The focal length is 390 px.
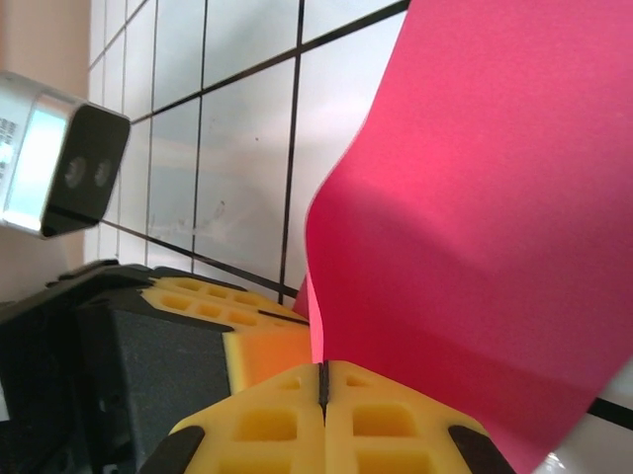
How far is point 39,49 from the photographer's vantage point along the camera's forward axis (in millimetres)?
538

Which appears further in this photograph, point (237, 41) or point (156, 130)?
point (156, 130)

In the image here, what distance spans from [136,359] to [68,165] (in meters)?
0.06

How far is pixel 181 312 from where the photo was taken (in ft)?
0.41

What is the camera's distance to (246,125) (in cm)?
19.3

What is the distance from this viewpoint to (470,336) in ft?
0.33

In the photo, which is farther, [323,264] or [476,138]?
[323,264]

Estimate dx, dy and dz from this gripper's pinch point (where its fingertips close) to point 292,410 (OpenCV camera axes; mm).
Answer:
(-6, -4, -23)

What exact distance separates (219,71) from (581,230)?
0.20 metres

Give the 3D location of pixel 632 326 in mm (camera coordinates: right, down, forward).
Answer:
(62, 17, 75)

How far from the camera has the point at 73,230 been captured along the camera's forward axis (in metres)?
0.13

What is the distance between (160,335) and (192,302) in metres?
0.02

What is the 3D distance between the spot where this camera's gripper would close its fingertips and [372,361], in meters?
0.04

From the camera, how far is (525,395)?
0.09m

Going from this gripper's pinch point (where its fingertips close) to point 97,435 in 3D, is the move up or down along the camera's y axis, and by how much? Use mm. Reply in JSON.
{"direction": "down", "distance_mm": 29}

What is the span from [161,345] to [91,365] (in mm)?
25

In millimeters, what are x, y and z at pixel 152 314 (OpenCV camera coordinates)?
(-49, 22, 118)

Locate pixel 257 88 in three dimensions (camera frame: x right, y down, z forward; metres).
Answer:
(-0.028, -0.073, 0.186)

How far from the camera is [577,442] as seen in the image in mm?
83

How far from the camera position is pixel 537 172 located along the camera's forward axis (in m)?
0.09

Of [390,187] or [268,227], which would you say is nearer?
[390,187]

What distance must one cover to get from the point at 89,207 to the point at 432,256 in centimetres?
11.6

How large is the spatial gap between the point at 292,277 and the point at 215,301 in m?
0.03

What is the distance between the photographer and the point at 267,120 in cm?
17.9

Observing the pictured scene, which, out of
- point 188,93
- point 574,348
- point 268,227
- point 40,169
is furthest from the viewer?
point 188,93

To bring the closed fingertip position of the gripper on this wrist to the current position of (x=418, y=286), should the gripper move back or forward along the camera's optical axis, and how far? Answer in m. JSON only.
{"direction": "forward", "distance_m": 0.020}

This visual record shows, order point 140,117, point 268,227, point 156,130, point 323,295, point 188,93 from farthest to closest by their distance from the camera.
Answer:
point 140,117, point 156,130, point 188,93, point 268,227, point 323,295
